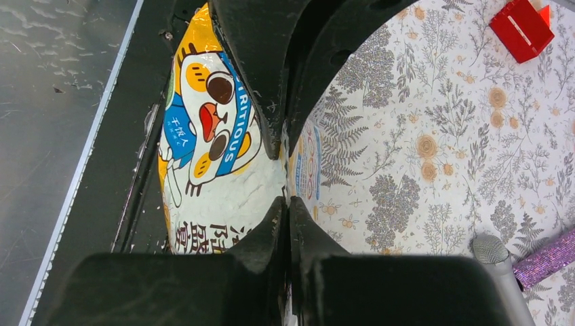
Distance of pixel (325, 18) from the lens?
81 millimetres
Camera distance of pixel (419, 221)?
472 millimetres
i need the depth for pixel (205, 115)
221 millimetres
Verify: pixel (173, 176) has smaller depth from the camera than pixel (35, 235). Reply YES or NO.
YES
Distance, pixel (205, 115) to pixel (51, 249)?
294 millimetres
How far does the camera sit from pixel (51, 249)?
351 millimetres
